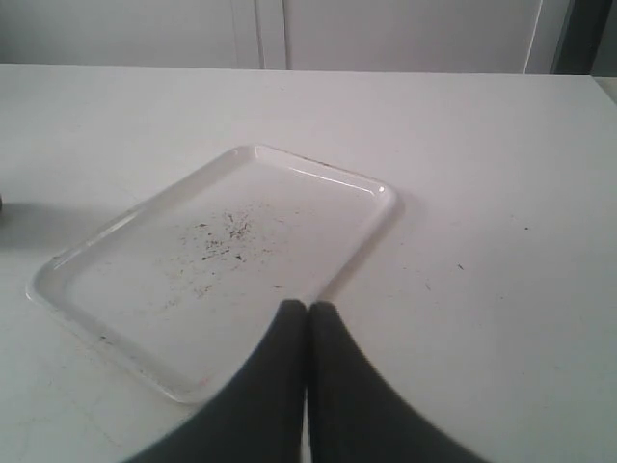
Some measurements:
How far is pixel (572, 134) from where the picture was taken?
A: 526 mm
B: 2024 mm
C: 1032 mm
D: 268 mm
A
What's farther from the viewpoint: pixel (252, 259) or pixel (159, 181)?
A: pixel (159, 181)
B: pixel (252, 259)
A
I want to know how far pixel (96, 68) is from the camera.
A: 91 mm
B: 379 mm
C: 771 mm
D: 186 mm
C
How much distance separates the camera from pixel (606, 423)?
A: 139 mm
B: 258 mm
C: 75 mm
B
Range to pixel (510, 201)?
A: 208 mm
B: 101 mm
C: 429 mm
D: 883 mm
C
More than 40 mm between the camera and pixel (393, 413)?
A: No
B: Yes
B
